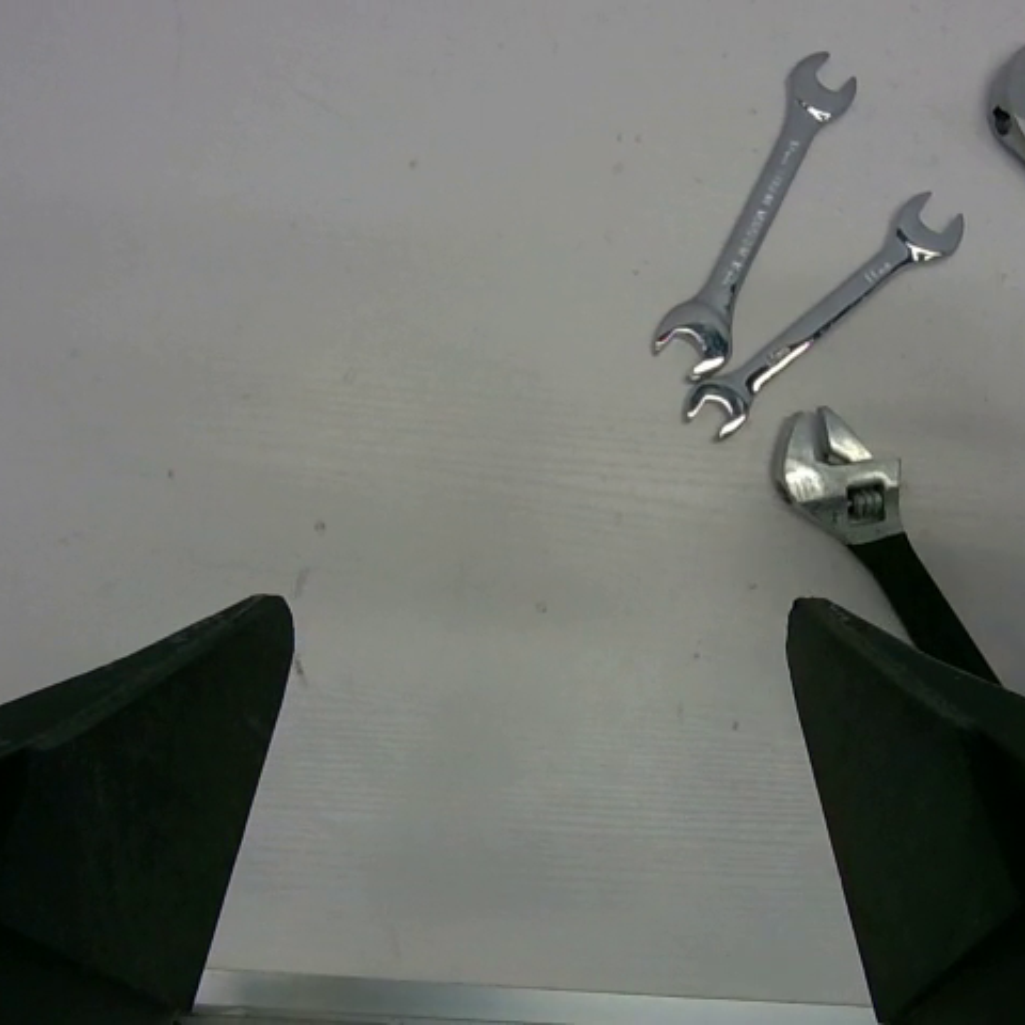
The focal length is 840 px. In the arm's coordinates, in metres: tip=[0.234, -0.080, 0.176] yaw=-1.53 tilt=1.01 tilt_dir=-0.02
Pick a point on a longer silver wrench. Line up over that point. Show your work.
Longer silver wrench: pixel (757, 210)
Going straight down, the gripper lands at: (517, 621)
Gap right in the image ≈ 0.100 m
Gap up in the image ≈ 0.169 m
Image right, in the arm's axes = (cos(yaw), sin(yaw)) = (cos(-1.53), sin(-1.53)) = (0.041, -0.999)
Image up, in the arm's axes = (-sin(yaw), cos(yaw)) = (0.999, 0.041)
Move = gap right × image right + gap up × image up = 0.100 × (0.041, -0.999) + 0.169 × (0.999, 0.041) = (0.173, -0.093) m
New position = tip + move = (0.234, -0.080) + (0.173, -0.093) = (0.407, -0.173) m
Distance to move = √(0.173² + (-0.093)²) = 0.196 m
Lined up to begin with (within 0.02 m)? 0.196 ≥ 0.02, so no
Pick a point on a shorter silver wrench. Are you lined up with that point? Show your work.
Shorter silver wrench: pixel (823, 319)
Going straight down, the gripper lands at: (517, 621)
Gap right in the image ≈ 0.128 m
Gap up in the image ≈ 0.124 m
Image right, in the arm's axes = (cos(yaw), sin(yaw)) = (cos(-1.53), sin(-1.53)) = (0.041, -0.999)
Image up, in the arm's axes = (-sin(yaw), cos(yaw)) = (0.999, 0.041)
Move = gap right × image right + gap up × image up = 0.128 × (0.041, -0.999) + 0.124 × (0.999, 0.041) = (0.129, -0.123) m
New position = tip + move = (0.234, -0.080) + (0.129, -0.123) = (0.363, -0.203) m
Distance to move = √(0.129² + (-0.123)²) = 0.178 m
Lined up (within 0.02 m)? 0.178 ≥ 0.02, so no
